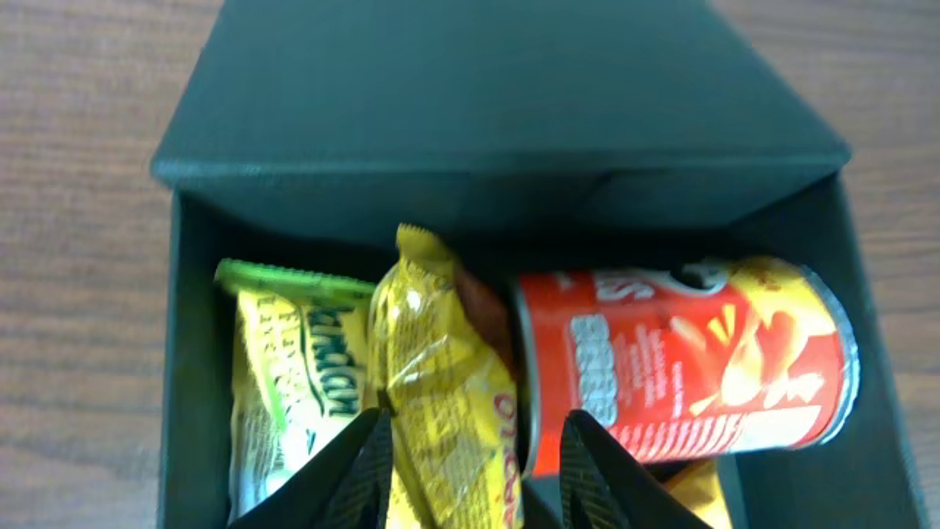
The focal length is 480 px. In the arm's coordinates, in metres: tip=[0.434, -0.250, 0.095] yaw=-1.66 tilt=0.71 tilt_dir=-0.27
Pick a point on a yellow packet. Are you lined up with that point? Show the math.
Yellow packet: at (438, 375)
Where the gripper would land if lowered straight down: (450, 420)
Error right in the image ≈ -0.004 m
Error up in the image ≈ 0.012 m
Image right, in the arm's axes = (cos(yaw), sin(yaw)) = (cos(-1.66), sin(-1.66)) = (-0.089, -0.996)
Image up, in the arm's axes = (-sin(yaw), cos(yaw)) = (0.996, -0.089)
Move = error right × image right + error up × image up = -0.004 × (-0.089, -0.996) + 0.012 × (0.996, -0.089) = (0.012, 0.003) m
New position = tip + move = (0.434, -0.250) + (0.012, 0.003) = (0.446, -0.247) m
Length of the move = √(0.012² + 0.003²) = 0.012 m
Lined up (within 0.02 m)? 0.012 < 0.02, so yes
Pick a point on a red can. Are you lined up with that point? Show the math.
Red can: at (702, 353)
Where the gripper would land if lowered straight down: (450, 420)
Error right in the image ≈ 0.072 m
Error up in the image ≈ 0.018 m
Image right, in the arm's axes = (cos(yaw), sin(yaw)) = (cos(-1.66), sin(-1.66)) = (-0.089, -0.996)
Image up, in the arm's axes = (-sin(yaw), cos(yaw)) = (0.996, -0.089)
Move = error right × image right + error up × image up = 0.072 × (-0.089, -0.996) + 0.018 × (0.996, -0.089) = (0.012, -0.073) m
New position = tip + move = (0.434, -0.250) + (0.012, -0.073) = (0.446, -0.323) m
Length of the move = √(0.012² + (-0.073)²) = 0.074 m
Lined up (within 0.02 m)? 0.074 ≥ 0.02, so no
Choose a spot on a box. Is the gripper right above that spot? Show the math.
Box: at (582, 132)
Where the gripper would land if lowered straight down: (450, 420)
Error right in the image ≈ 0.036 m
Error up in the image ≈ 0.082 m
Image right, in the arm's axes = (cos(yaw), sin(yaw)) = (cos(-1.66), sin(-1.66)) = (-0.089, -0.996)
Image up, in the arm's axes = (-sin(yaw), cos(yaw)) = (0.996, -0.089)
Move = error right × image right + error up × image up = 0.036 × (-0.089, -0.996) + 0.082 × (0.996, -0.089) = (0.078, -0.043) m
New position = tip + move = (0.434, -0.250) + (0.078, -0.043) = (0.512, -0.293) m
Length of the move = √(0.078² + (-0.043)²) = 0.089 m
Lined up (within 0.02 m)? 0.089 ≥ 0.02, so no
